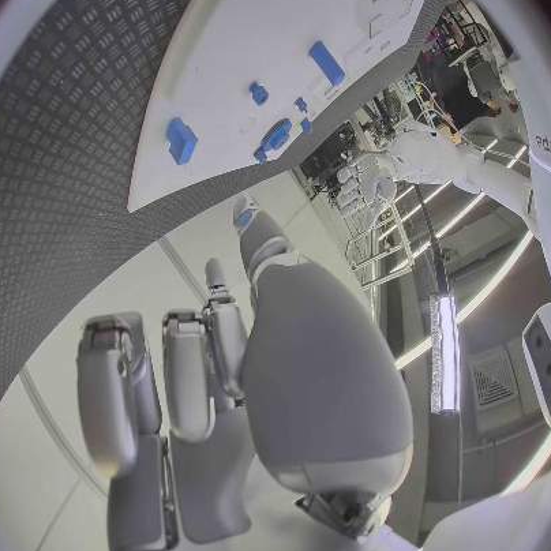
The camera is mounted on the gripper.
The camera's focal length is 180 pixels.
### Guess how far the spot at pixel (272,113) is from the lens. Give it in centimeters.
Close to 23.6cm.

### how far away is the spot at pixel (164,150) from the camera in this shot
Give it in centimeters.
Estimated at 14.1cm.

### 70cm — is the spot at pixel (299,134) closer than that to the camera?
yes

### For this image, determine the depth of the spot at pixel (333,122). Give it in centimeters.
Roughly 53.9cm from the viewpoint.

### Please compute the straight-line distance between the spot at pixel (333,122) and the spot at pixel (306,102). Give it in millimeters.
It comes to 353mm.

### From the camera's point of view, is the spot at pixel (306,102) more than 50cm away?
no

